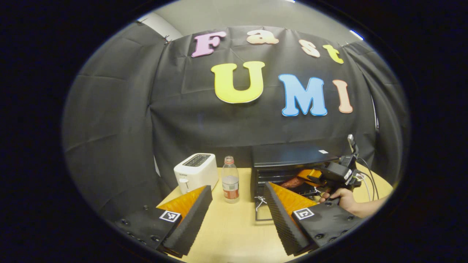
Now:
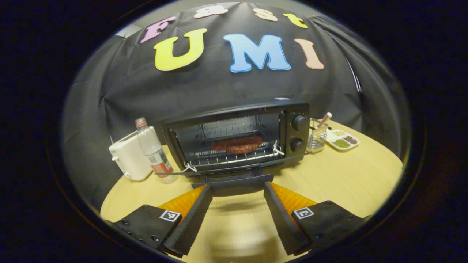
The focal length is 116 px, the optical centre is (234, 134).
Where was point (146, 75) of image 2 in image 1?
[205, 100]
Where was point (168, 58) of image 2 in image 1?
[229, 89]
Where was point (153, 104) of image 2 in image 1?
[208, 130]
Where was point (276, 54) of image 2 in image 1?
[318, 100]
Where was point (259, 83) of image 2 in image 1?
[303, 127]
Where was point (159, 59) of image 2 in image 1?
[219, 87]
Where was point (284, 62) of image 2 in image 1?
[323, 107]
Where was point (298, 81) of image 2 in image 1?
[330, 126]
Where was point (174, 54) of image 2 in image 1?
[235, 86]
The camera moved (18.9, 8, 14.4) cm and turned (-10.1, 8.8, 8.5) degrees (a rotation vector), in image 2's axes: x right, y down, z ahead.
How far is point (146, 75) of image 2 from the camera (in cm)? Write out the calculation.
Match in image 1: (205, 100)
Lens distortion: too large to triangulate
Estimated depth ≈ 45.9 cm
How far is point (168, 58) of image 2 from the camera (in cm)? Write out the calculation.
Match in image 1: (229, 89)
Lens distortion: too large to triangulate
Estimated depth ≈ 44.8 cm
